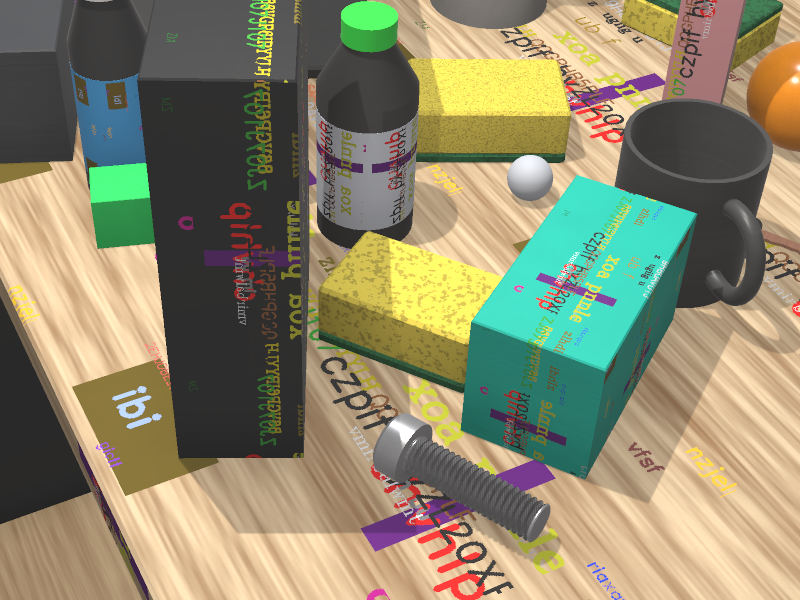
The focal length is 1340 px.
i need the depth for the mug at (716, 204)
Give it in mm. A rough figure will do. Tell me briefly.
695 mm or so.
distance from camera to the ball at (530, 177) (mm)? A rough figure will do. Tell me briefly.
Approximately 791 mm.
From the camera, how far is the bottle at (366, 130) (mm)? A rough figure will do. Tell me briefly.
About 715 mm from the camera.
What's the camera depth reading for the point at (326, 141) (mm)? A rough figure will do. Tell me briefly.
Depth: 732 mm.
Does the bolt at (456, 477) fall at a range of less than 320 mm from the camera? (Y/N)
N
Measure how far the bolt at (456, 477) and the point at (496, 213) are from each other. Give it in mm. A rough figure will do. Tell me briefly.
Somewhere around 231 mm.
